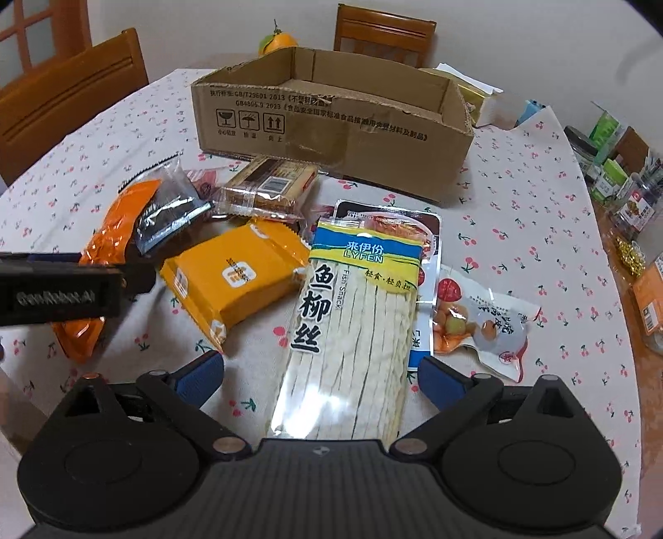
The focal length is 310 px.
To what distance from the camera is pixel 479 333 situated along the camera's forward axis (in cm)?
17.1

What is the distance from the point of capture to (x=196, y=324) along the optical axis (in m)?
0.174

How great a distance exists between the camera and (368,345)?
154 mm

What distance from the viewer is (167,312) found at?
177mm

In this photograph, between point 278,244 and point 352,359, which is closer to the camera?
point 352,359

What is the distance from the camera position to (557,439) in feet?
0.153

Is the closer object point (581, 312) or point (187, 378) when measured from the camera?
point (187, 378)

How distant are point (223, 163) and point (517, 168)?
14.98 inches

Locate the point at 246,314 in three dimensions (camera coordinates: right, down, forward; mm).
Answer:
(-42, 18, 173)

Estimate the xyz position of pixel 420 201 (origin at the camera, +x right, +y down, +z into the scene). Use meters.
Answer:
(0.091, -0.075, 0.264)

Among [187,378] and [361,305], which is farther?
[361,305]

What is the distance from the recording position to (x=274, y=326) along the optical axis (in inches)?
7.07

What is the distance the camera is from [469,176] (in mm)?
305

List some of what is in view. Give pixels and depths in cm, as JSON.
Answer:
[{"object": "open cardboard box", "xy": [332, 120], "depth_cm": 22.6}]

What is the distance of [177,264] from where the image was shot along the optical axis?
0.552ft

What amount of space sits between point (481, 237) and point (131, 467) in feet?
0.921

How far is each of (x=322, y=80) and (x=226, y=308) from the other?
41.8 centimetres

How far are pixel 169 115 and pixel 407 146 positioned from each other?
334mm
